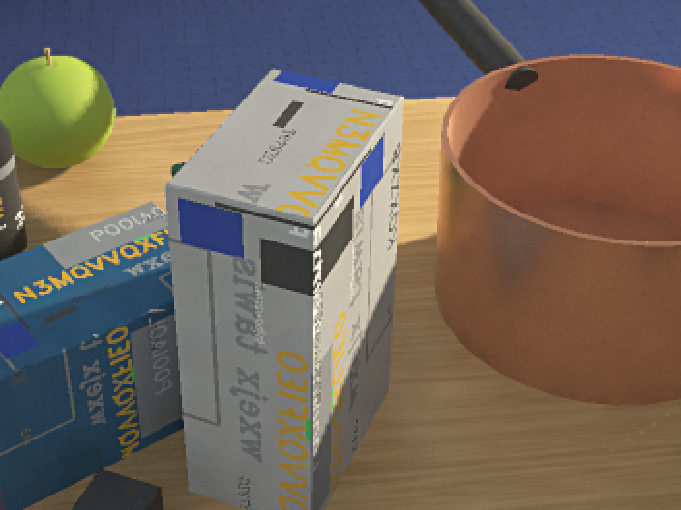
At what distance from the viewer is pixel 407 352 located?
62.0cm

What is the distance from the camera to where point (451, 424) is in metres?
0.581

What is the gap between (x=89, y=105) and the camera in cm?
71.3

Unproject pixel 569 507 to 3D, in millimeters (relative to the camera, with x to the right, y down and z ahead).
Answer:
(98, 108, 543)

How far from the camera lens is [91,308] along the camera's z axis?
52.4 centimetres

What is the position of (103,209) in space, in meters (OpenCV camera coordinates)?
(-0.135, -0.026, 0.712)

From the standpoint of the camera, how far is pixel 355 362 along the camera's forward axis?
527mm

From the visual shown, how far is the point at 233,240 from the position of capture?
0.451 meters

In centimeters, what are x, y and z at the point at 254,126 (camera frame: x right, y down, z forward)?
(-3.3, -4.9, 48.0)

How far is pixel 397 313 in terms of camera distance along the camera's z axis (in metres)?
0.643

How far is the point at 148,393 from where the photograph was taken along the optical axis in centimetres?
54.8

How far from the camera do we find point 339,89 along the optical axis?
50.4 centimetres

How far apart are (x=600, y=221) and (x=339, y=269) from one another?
0.898 ft
